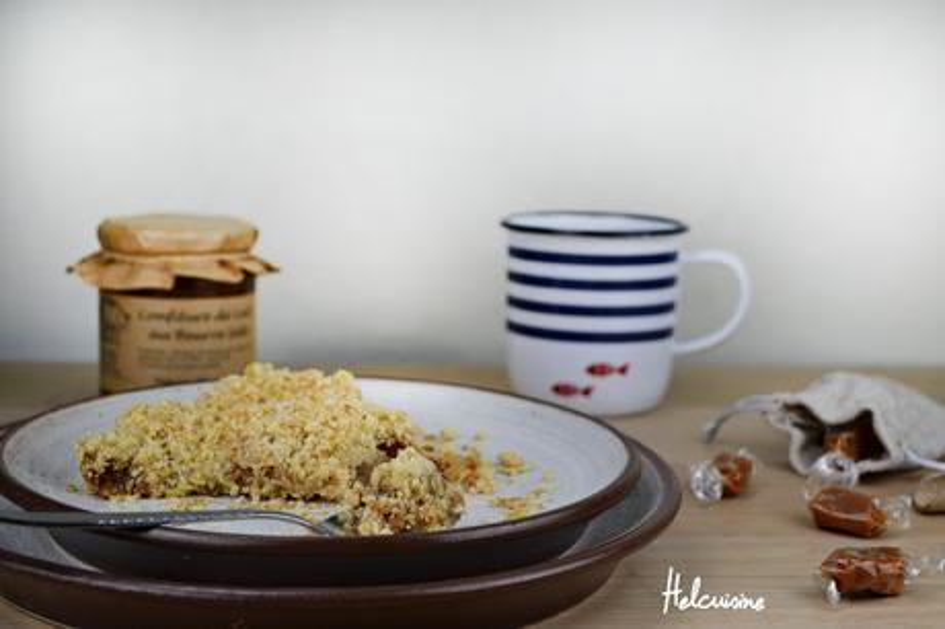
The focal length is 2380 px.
What's the span of the jar lid near (171, 251) along its longest direction? A rough figure will do.
93 mm

Set the gripper width for the blue and white striped mug near (600, 307): how wide is it? A rough figure will do.
116 mm

How far into the scene is the wrapped caramel candy near (857, 510), counting from the camera? A rough figure will do.
955 mm

Width across the caramel spread in jar near (173, 299), please. A rough figure will do.
87 mm

So how far is the jar lid near (171, 251) from the blue and white striped mug near (600, 307)? A rough figure will do.
201 mm

In this picture, how far from the camera is the jar lid near (171, 251)? A rough figure will do.
1083 mm

